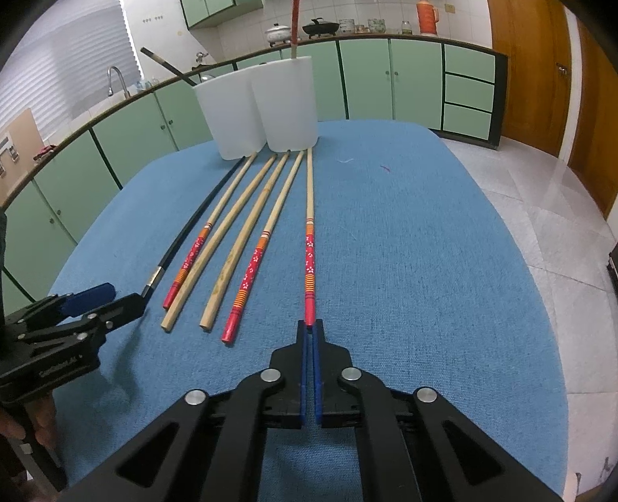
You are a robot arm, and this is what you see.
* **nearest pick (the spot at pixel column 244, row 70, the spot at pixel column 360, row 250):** The spot at pixel column 360, row 250.
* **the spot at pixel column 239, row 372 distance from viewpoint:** 11.4 centimeters.
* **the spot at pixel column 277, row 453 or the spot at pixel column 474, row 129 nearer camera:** The spot at pixel column 277, row 453.
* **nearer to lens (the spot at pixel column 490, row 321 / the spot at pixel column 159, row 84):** The spot at pixel column 490, row 321.
